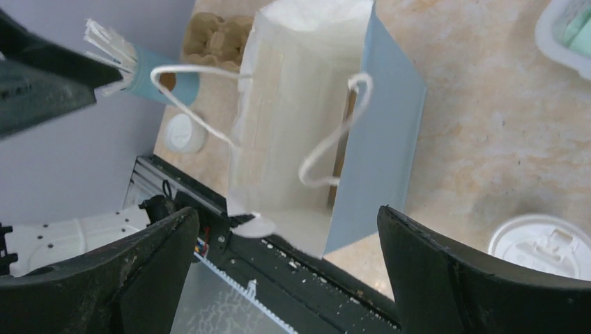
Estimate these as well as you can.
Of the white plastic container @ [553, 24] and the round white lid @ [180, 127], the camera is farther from the round white lid.
